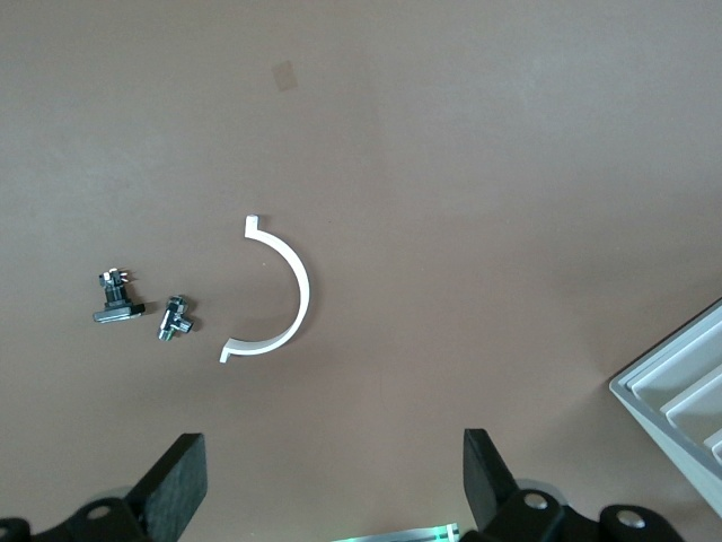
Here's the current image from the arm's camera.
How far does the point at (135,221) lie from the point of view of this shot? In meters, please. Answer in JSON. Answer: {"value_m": 0.54}
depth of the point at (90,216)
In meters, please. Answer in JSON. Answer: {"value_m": 0.54}
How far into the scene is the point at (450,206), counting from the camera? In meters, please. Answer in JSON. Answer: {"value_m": 0.53}
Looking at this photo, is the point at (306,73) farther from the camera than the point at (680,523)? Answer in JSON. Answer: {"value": false}
